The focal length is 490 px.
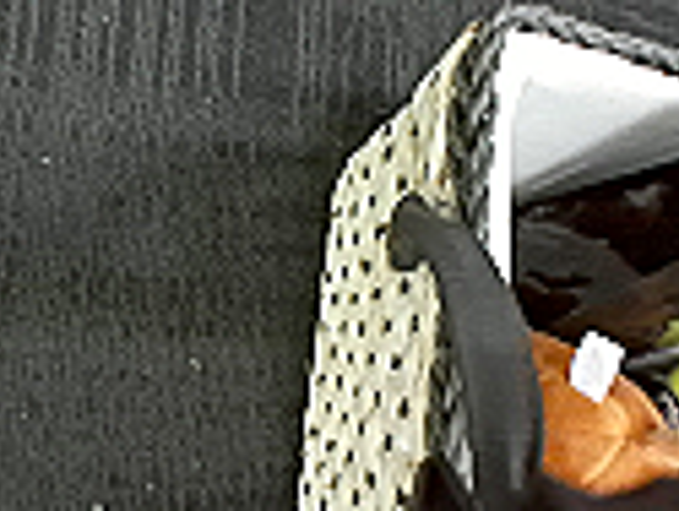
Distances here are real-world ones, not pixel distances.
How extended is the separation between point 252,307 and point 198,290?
3.3 centimetres

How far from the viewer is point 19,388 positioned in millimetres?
259

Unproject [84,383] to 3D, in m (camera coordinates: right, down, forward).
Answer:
(-0.136, 0.068, 0.267)

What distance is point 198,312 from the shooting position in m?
0.288

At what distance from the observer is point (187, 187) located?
0.970 feet

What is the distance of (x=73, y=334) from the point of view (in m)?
0.269

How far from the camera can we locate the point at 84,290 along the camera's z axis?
27.3cm

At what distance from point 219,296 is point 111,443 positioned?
96mm

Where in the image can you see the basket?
(377,356)

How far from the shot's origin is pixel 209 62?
1.015 ft

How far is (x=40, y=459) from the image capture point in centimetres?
25.7

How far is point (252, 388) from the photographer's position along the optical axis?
291 millimetres

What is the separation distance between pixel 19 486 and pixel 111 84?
0.724ft

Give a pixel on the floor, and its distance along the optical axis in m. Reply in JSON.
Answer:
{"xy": [127, 274], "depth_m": 0.280}

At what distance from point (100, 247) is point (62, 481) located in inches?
4.87

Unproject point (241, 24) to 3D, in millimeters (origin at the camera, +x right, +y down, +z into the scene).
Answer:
(-62, -147, 319)
